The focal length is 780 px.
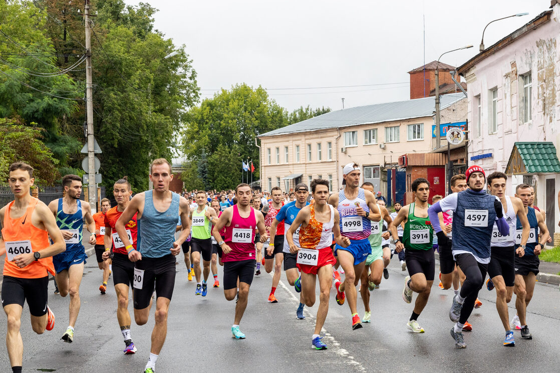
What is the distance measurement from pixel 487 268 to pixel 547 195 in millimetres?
16999

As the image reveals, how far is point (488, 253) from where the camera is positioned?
869 cm

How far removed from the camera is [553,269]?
1829cm

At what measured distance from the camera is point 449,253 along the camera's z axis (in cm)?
1100

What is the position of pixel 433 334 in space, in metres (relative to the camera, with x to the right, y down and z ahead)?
(1.87, 1.81, 9.48)

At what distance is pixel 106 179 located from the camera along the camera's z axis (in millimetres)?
53443

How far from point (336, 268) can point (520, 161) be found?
13.6 metres

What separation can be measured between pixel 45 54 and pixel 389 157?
32099mm

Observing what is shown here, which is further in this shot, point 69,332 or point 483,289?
point 483,289

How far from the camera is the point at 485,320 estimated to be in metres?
10.8

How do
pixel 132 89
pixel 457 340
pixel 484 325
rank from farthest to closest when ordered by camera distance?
pixel 132 89
pixel 484 325
pixel 457 340

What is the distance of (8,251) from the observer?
6.97 m

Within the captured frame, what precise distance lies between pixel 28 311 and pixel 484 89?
77.4ft

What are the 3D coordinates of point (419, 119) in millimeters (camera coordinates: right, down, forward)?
(10831, -5199, 61053)

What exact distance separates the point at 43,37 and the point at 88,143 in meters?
17.1

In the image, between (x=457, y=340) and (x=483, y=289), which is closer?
(x=457, y=340)

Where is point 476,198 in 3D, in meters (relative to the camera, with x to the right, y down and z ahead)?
(2.18, 0.13, 8.71)

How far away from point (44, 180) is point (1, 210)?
3036cm

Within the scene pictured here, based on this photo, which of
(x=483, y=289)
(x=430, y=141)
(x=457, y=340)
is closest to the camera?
(x=457, y=340)

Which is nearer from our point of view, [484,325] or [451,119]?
[484,325]

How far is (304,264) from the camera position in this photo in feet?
29.5

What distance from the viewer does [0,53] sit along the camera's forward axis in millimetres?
42300

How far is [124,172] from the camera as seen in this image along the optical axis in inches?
2103
